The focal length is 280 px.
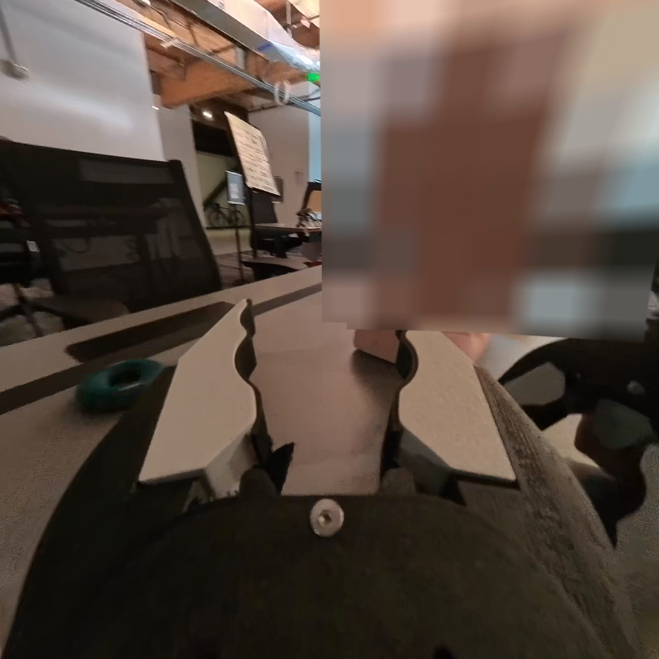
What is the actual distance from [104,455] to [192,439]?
0.75 inches

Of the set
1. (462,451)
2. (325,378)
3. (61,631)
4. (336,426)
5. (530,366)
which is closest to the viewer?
(61,631)

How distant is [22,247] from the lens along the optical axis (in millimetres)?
1758

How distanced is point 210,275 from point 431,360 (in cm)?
104.5

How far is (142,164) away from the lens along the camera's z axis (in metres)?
0.831

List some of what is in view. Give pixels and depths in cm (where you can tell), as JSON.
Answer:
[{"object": "black office chair", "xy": [125, 232], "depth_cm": 79.0}, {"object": "table", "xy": [53, 463], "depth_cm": 20.8}, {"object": "teal ring", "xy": [117, 380]}, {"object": "dark strip", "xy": [142, 335], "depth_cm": 40.9}, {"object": "stand", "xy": [253, 157], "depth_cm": 126.0}]

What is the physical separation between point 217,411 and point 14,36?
16.547 feet

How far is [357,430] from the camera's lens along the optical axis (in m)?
0.245

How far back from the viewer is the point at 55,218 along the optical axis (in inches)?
26.37

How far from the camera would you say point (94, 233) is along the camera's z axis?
73.2 centimetres

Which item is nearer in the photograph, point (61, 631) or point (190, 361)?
point (61, 631)

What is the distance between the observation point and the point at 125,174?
2.600 ft

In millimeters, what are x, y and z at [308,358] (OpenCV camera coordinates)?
(-27, 38, 361)

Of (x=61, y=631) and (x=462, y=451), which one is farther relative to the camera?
(x=462, y=451)

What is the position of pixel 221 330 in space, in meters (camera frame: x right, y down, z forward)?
(-0.042, 0.000, 0.108)

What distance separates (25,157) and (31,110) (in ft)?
12.782

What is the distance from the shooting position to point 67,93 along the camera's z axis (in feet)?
10.283

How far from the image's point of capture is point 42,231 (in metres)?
0.651
